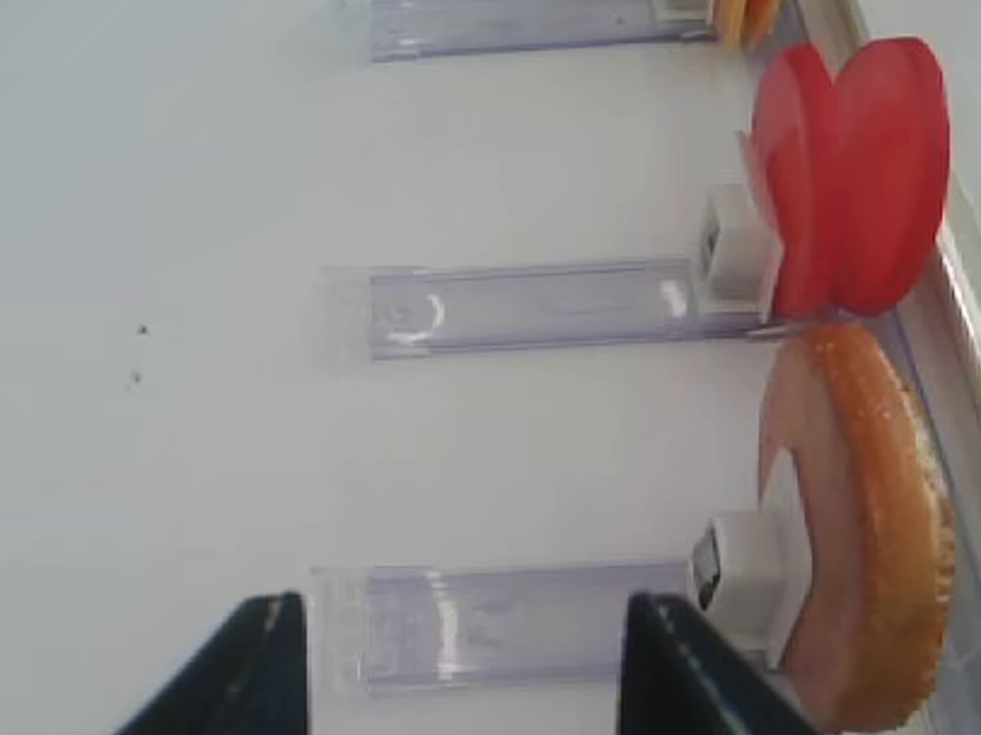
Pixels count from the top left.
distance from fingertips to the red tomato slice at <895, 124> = 0.267m.
